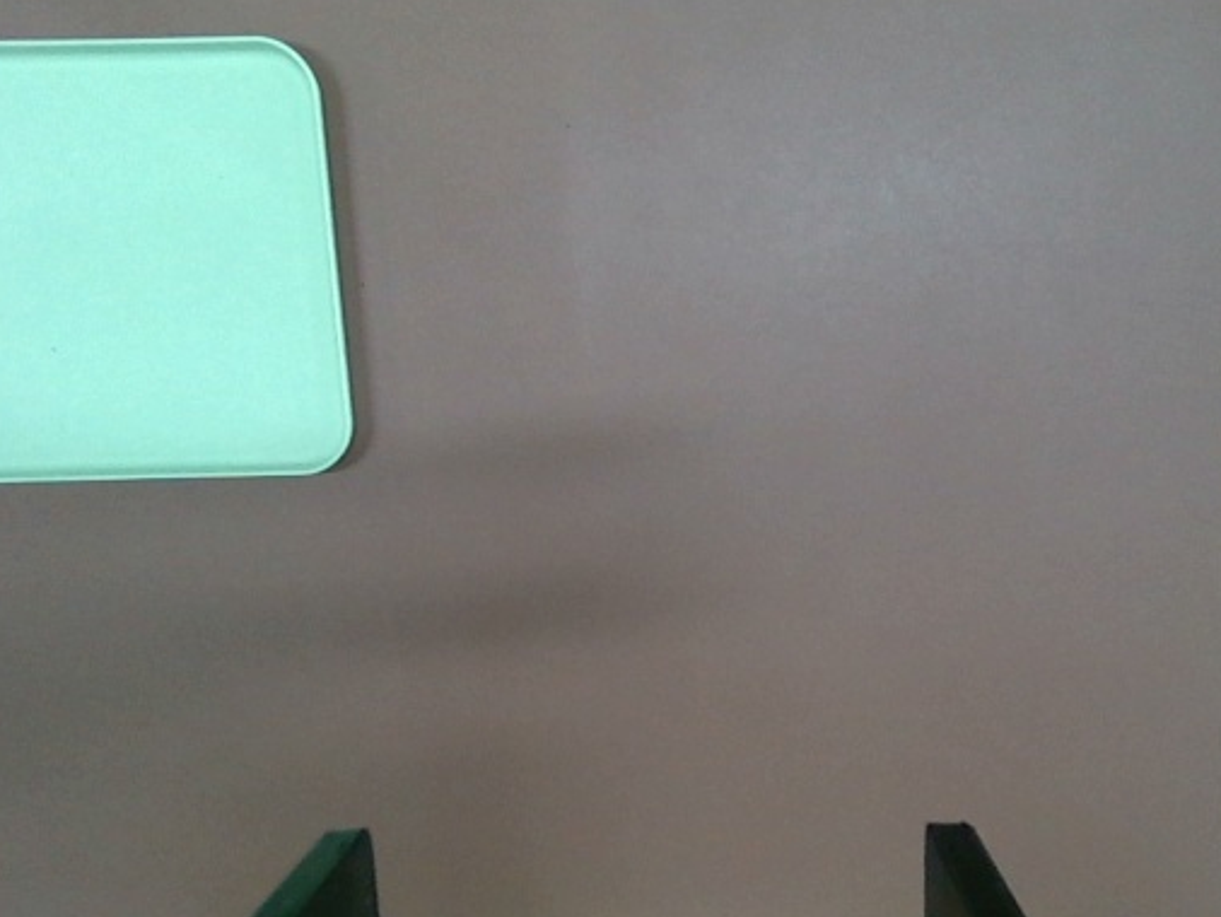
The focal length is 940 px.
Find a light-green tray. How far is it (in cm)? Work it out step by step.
Position in the image: (141, 307)
Endpoints: (137, 42), (144, 476)
Span in the image = sqrt((144 - 137)^2 + (476 - 42)^2) = 434 px
True span: about 26.8 cm
Distance from the camera = focal length * true span / span in the image = 940 * 26.8 / 434 = 58.0 cm
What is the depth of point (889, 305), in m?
0.596
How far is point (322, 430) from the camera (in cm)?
60.7
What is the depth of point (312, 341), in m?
0.595
